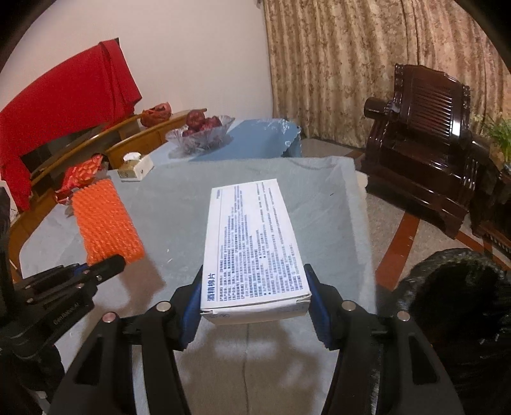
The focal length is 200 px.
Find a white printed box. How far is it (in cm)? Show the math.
Pixel: (252, 249)
Edges: (203, 259), (297, 246)
Apparent size = √((297 - 203)² + (259 - 246)²) = 95 px
Physical size ≈ 5.3 cm
Depth = focal length · physical size / apparent size = 200 · 5.3 / 95 = 11.2 cm
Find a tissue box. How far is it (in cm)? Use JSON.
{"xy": [134, 165], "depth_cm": 52.7}
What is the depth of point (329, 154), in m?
1.71
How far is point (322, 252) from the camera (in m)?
0.25
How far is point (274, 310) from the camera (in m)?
0.09
